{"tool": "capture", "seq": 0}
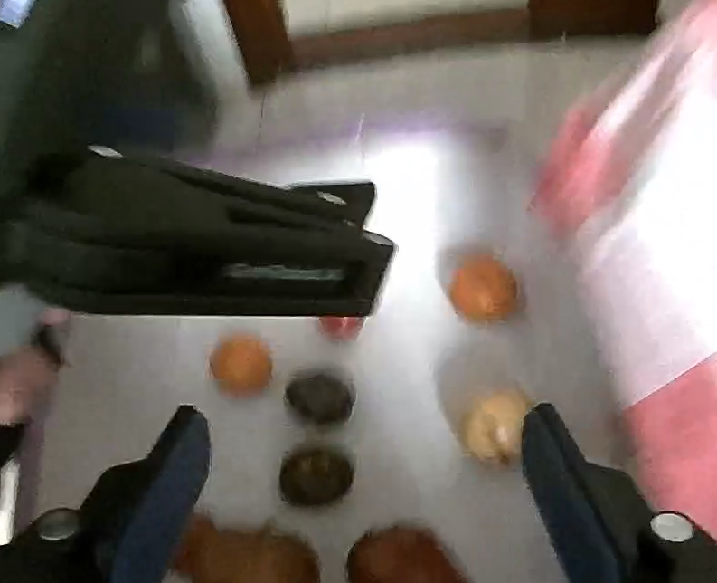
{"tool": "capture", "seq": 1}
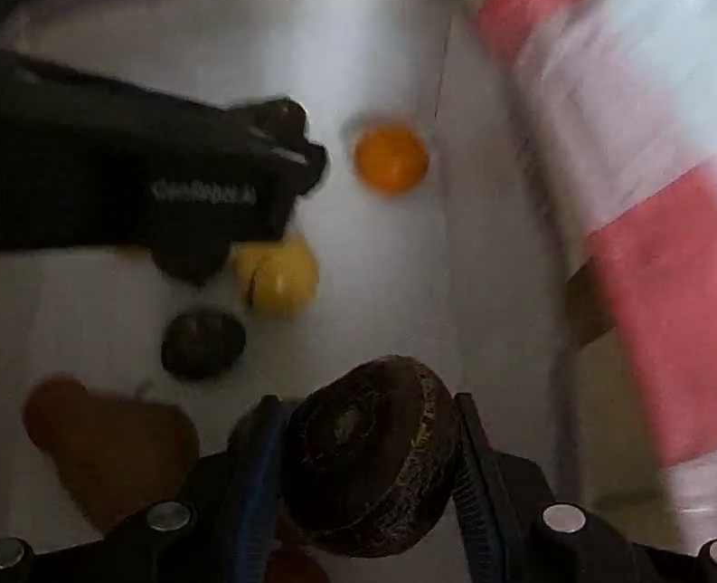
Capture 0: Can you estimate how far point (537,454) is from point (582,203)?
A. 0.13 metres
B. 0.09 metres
B.
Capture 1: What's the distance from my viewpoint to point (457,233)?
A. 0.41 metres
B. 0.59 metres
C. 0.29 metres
C.
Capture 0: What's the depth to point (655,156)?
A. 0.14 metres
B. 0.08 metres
A.
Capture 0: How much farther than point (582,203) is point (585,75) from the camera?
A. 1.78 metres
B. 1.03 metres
B.
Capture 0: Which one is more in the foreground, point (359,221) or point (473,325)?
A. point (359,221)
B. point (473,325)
A.
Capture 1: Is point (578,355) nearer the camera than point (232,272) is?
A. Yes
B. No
A.
